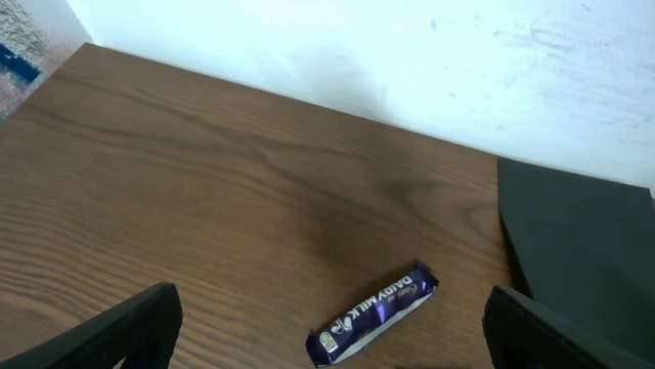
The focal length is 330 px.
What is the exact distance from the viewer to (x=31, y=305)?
1.086ft

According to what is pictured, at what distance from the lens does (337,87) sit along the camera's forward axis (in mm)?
471

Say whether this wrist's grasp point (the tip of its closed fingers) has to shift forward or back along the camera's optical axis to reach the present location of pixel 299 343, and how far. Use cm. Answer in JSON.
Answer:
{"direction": "forward", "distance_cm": 23.2}

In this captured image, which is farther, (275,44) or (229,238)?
(275,44)

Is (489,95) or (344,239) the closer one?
(344,239)

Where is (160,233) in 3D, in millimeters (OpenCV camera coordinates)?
(-193, 54, 374)

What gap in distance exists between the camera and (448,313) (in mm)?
348

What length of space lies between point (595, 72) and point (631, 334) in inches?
10.96

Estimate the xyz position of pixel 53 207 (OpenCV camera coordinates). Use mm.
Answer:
(-321, 26, 381)

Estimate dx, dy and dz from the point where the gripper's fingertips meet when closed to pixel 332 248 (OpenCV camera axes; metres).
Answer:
(0.003, 0.038, 0.281)

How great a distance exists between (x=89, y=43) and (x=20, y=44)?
8.1 cm

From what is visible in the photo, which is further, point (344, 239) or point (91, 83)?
point (91, 83)

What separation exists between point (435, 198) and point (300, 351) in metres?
0.235

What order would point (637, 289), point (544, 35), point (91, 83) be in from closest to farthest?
point (544, 35) → point (637, 289) → point (91, 83)

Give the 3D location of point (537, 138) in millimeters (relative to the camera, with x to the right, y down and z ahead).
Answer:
(276, -61, 439)

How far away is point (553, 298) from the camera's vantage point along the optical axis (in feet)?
1.175

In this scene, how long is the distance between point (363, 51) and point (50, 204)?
0.414m

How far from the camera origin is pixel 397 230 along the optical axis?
1.284 ft

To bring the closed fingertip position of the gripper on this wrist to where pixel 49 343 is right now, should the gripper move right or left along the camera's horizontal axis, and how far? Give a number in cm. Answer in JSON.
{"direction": "left", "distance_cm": 5.1}

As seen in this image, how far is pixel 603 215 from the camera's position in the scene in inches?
16.22

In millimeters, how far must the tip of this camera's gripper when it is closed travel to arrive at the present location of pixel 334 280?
273

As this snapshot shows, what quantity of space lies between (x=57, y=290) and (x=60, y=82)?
1.013 feet

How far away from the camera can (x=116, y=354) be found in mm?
70

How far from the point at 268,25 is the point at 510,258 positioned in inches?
16.07

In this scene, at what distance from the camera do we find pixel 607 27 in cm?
31.3

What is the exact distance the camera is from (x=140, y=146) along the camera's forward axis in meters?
0.428

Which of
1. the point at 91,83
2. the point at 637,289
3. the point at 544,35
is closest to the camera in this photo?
the point at 544,35
